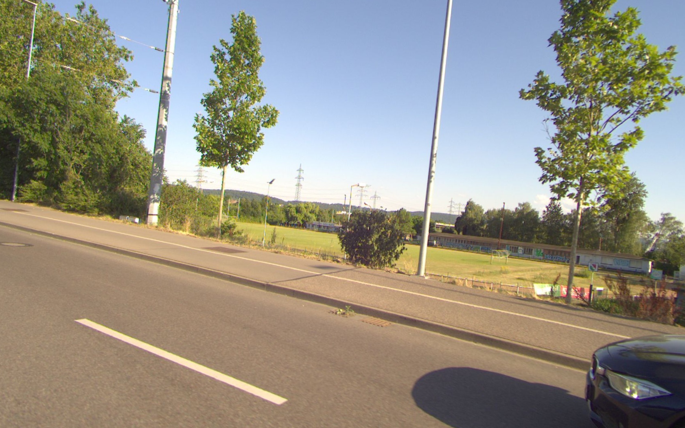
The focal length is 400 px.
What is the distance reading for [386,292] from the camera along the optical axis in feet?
28.1

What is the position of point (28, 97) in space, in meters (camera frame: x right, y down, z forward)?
(-17.32, -6.18, 22.58)

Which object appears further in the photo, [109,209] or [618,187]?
[109,209]

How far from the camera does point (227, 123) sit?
1519cm

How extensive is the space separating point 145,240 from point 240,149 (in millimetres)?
5372

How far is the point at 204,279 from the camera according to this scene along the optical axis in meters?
8.56

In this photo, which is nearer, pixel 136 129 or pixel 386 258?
pixel 386 258

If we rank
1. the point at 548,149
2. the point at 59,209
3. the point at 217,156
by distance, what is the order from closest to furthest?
the point at 548,149
the point at 217,156
the point at 59,209

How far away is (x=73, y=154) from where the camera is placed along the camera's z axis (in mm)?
24976

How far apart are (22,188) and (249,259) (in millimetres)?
22200

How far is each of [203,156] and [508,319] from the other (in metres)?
13.1

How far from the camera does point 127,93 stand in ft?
101

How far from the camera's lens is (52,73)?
92.0 feet

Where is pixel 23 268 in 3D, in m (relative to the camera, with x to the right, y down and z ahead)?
(-5.69, 0.95, 7.25)

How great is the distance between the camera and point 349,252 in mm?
13339

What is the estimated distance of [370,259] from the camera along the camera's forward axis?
1303cm

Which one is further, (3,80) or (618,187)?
(3,80)

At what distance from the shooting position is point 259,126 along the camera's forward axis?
56.3 feet

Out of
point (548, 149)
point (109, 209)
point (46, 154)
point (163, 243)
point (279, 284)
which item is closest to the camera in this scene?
point (279, 284)

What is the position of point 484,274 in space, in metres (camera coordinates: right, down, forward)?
(18.80, 7.78, 52.93)

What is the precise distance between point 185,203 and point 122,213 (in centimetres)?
483

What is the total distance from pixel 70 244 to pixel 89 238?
967 millimetres

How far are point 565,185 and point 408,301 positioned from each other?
598 centimetres
